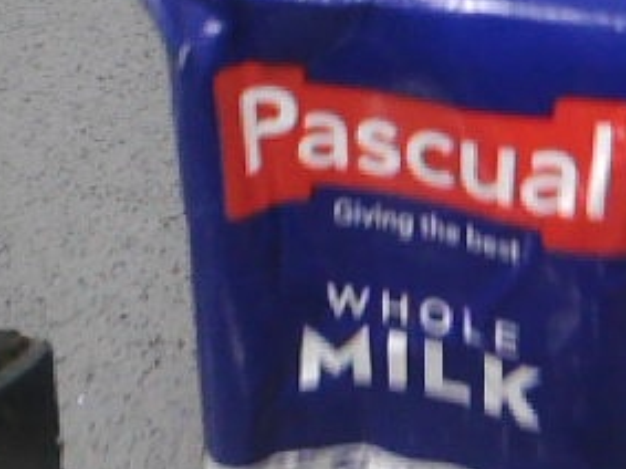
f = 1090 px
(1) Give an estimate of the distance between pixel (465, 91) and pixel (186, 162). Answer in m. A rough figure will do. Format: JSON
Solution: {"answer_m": 0.04}
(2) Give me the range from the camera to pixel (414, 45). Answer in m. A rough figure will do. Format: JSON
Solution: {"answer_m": 0.13}
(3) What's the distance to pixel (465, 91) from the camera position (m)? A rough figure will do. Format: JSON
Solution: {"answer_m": 0.13}
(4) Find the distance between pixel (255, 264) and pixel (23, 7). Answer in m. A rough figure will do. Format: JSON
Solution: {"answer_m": 0.45}
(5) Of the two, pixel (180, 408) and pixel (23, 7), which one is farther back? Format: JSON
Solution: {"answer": "pixel (23, 7)"}
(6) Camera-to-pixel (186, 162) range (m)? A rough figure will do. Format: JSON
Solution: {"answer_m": 0.14}
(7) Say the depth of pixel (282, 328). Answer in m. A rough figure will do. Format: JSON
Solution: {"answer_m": 0.16}
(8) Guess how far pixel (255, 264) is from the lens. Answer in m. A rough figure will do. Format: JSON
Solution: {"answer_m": 0.15}
